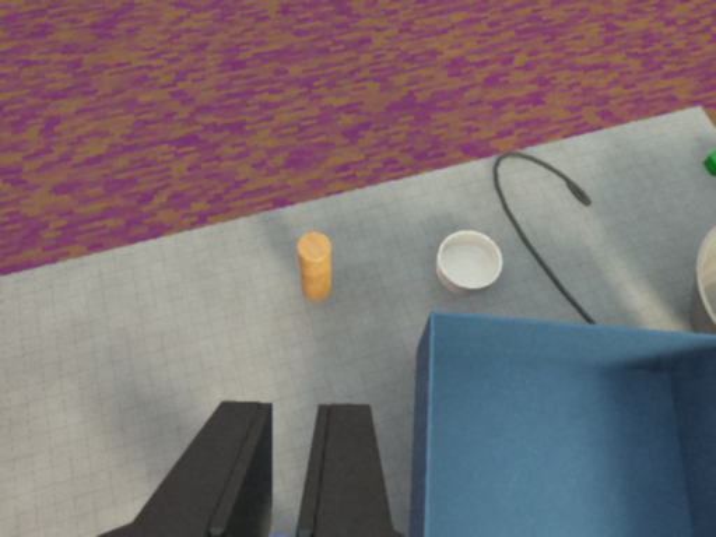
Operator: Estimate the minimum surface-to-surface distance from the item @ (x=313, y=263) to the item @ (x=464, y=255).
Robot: about 3.6 inches
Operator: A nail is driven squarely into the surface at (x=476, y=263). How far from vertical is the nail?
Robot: about 0°
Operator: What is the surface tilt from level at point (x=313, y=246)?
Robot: about 0°
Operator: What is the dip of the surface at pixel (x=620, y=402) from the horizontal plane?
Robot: about 0°
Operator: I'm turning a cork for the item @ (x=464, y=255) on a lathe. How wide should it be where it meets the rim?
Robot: about 2.0 inches
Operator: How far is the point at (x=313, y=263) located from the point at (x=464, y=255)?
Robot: about 6.0 inches
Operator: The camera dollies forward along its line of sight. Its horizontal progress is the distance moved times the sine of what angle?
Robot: about 26°
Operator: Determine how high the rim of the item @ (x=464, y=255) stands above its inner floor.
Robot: about 0.7 inches
